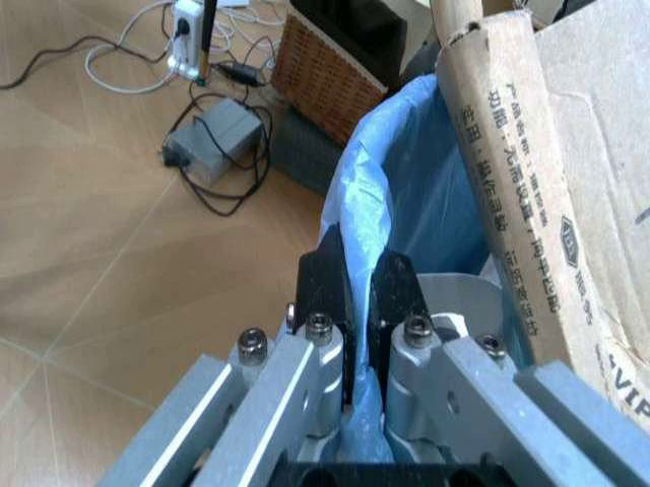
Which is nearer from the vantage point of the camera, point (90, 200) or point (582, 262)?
point (582, 262)

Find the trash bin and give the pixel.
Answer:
[406, 193]

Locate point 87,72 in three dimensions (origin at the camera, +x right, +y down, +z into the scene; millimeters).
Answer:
(-644, -358, 899)

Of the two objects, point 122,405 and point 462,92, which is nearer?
point 462,92

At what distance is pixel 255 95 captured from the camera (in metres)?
1.123

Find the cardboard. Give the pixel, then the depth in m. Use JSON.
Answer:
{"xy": [528, 171], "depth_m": 0.085}

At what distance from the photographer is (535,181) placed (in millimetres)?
86

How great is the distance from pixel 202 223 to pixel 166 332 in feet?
0.739

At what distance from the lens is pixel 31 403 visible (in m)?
0.482

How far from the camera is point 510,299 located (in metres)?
0.092

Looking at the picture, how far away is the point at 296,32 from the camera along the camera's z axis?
832 mm

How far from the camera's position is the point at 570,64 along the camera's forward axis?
0.352ft

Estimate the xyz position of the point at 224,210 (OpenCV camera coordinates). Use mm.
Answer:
(-239, -65, 812)

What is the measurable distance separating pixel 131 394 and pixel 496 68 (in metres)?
0.615

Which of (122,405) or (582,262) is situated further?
(122,405)

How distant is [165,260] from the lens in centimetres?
68.4

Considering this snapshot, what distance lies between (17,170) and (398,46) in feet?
3.203

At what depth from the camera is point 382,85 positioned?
85.1 centimetres

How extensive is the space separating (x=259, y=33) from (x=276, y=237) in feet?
2.894
